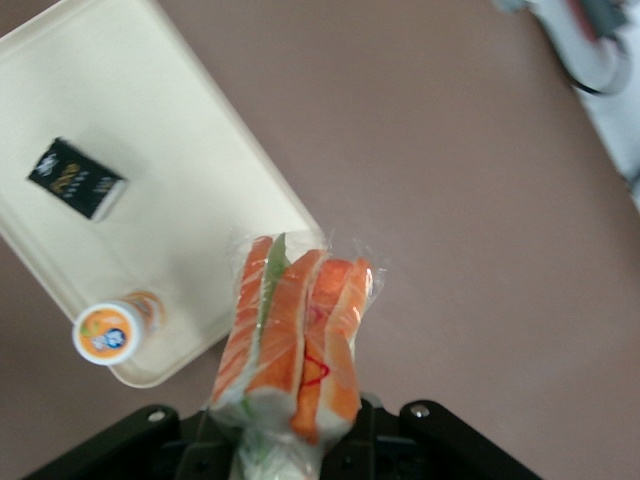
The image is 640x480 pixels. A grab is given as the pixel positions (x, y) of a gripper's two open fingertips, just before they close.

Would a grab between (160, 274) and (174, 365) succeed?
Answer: No

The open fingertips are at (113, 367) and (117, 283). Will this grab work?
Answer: Yes

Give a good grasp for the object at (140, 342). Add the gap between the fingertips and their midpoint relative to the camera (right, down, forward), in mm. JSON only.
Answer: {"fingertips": [[100, 291], [142, 360]], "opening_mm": 76, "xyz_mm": [-192, 81, 362]}

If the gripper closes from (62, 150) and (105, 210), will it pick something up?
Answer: No

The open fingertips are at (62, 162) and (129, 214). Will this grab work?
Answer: No

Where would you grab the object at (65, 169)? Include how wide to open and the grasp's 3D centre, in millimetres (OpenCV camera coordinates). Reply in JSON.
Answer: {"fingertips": [[63, 210], [104, 151]], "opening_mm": 75, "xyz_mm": [-252, -63, 400]}

